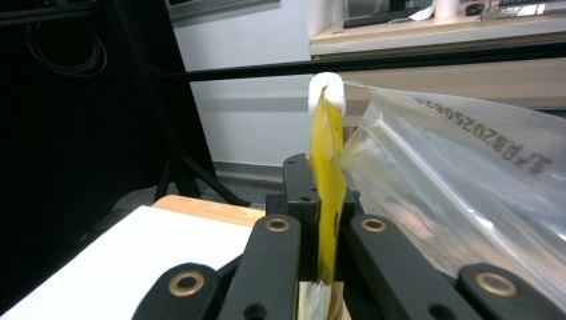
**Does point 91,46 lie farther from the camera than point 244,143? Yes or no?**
no

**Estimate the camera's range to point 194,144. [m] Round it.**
1.5

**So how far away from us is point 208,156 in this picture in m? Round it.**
1.5

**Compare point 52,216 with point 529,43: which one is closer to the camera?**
point 529,43

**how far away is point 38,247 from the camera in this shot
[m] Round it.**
1.2

